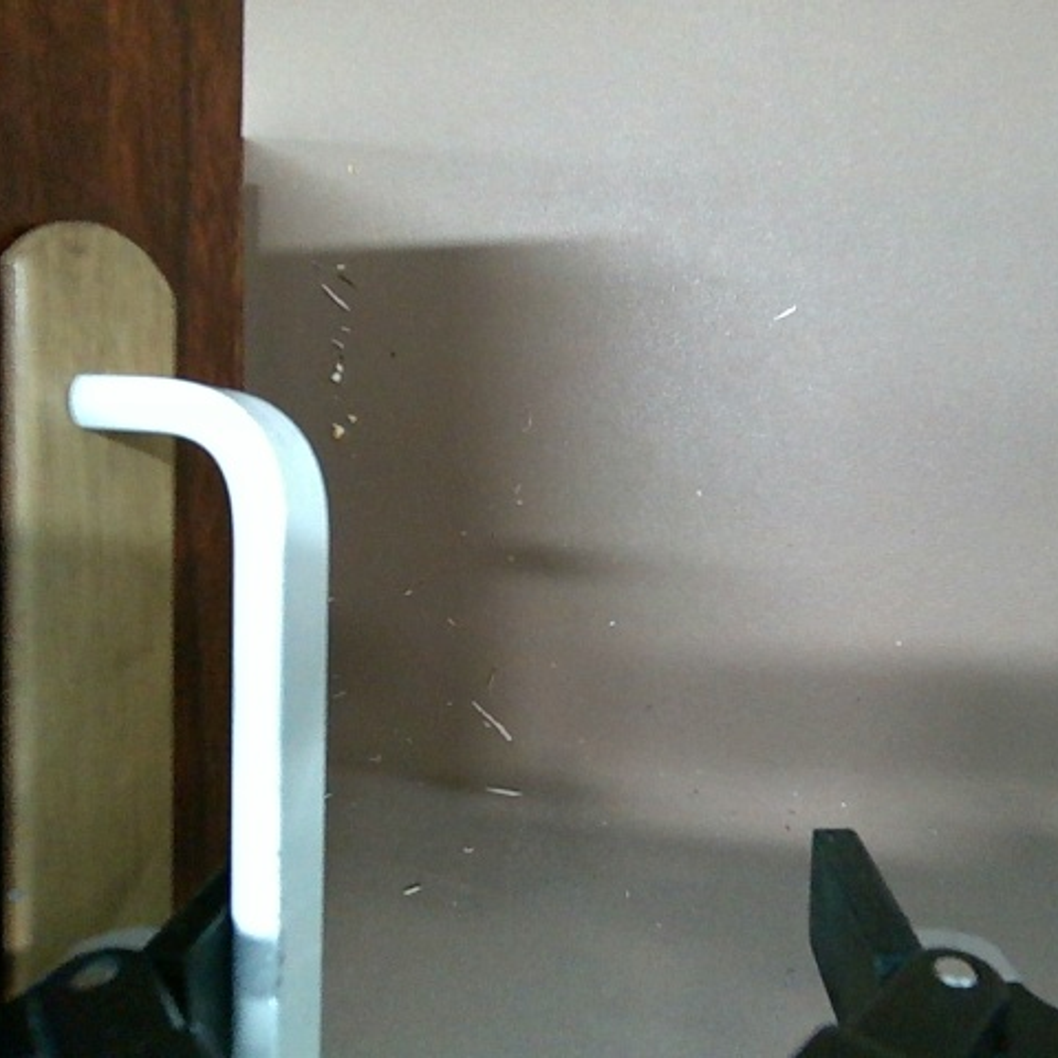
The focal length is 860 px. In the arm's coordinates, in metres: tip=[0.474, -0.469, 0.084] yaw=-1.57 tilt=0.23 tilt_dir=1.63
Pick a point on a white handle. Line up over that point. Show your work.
White handle: pixel (265, 457)
Going straight down, the gripper lands at: (655, 715)
Gap right in the picture ≈ -0.021 m
Gap up in the picture ≈ 0.078 m
Picture right, in the arm's axes = (cos(yaw), sin(yaw)) = (cos(-1.57), sin(-1.57)) = (0.001, -1.000)
Picture up, in the arm's axes = (-sin(yaw), cos(yaw)) = (1.000, 0.001)
Move = gap right * picture right + gap up * picture up = -0.021 * (0.001, -1.000) + 0.078 * (1.000, 0.001) = (0.078, 0.021) m
Goal = tip + move = (0.474, -0.469) + (0.078, 0.021) = (0.552, -0.448) m
Distance to move = sqrt(0.078^2 + 0.021^2) = 0.081 m
Already lined up (within 0.02 m)? 0.081 >= 0.02, so no
